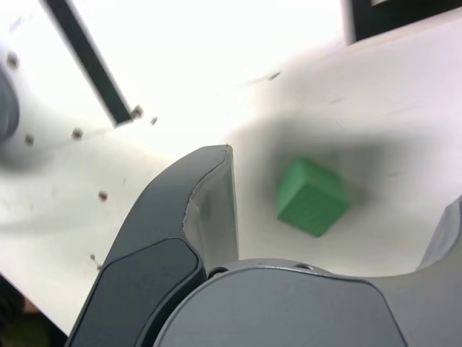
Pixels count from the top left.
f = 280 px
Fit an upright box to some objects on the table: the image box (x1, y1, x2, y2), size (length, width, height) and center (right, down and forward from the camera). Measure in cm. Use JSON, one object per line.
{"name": "green cube", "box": [277, 159, 350, 236], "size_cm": [4.1, 3.7, 4.3], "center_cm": [6.1, 1.5, 22.2]}

